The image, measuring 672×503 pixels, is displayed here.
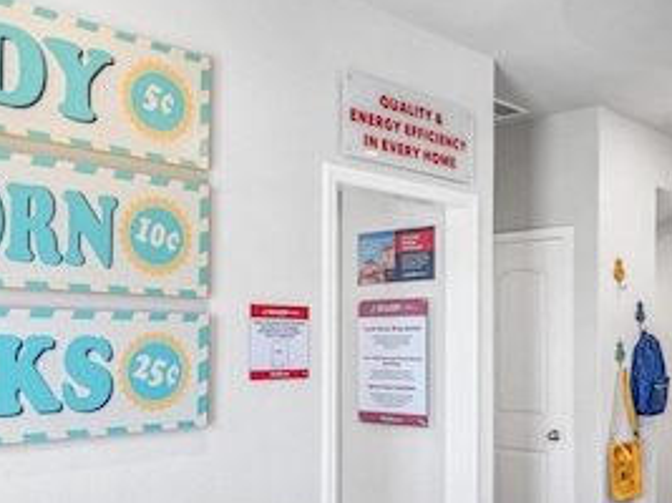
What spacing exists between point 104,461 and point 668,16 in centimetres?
263

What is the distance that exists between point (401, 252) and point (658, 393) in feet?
5.93

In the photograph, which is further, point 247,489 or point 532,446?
point 532,446

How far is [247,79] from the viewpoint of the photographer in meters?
2.96

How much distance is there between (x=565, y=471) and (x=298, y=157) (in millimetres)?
2506

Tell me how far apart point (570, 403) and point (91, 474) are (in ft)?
9.24

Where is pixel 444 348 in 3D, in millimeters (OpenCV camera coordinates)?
(508, 451, 3814)

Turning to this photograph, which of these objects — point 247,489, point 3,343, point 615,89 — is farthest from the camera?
point 615,89

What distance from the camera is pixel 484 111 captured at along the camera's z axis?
149 inches

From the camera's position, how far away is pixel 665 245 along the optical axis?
5729 mm

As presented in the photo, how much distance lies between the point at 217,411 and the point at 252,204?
693 millimetres

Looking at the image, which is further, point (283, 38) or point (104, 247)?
point (283, 38)

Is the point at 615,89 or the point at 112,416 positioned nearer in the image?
the point at 112,416

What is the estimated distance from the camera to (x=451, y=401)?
3.61 meters

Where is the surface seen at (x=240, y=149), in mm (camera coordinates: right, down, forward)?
(-296, -326, 2912)

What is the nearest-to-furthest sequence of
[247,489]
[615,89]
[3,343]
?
[3,343]
[247,489]
[615,89]

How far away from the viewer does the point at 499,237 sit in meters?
4.85

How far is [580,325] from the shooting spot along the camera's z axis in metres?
4.46

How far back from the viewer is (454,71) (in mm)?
3678

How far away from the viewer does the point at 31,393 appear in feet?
7.81

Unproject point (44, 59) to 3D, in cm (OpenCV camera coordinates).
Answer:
(-77, -51, 250)

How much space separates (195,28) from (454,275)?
4.82ft

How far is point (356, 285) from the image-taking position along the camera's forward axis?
432cm
